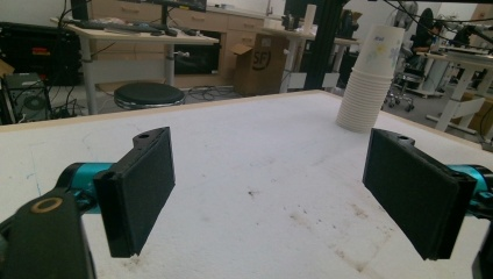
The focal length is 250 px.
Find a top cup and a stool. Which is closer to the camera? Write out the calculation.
Top cup: pixel (379, 55), depth ≈ 42.5 cm
Stool: pixel (141, 95), depth ≈ 112.5 cm
Comparison: 42.5 < 112.5
Closer to the camera: top cup
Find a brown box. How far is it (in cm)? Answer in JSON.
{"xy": [261, 59], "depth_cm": 264.1}
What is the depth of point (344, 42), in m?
2.559
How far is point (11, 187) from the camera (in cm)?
22.7
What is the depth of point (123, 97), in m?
1.093
